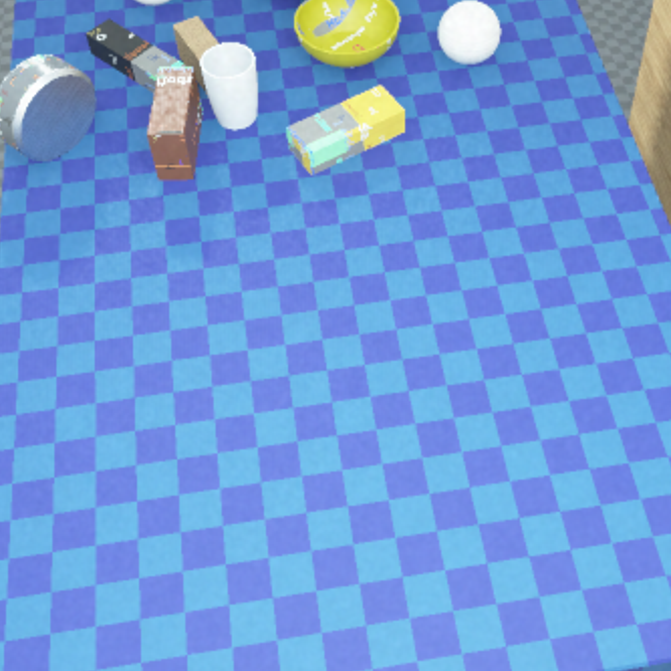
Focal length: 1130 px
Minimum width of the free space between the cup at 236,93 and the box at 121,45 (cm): 4 cm
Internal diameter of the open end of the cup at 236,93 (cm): 4 cm
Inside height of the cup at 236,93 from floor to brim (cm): 5 cm
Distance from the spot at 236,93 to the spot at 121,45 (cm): 15 cm
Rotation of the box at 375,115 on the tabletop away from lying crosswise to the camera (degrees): 31°
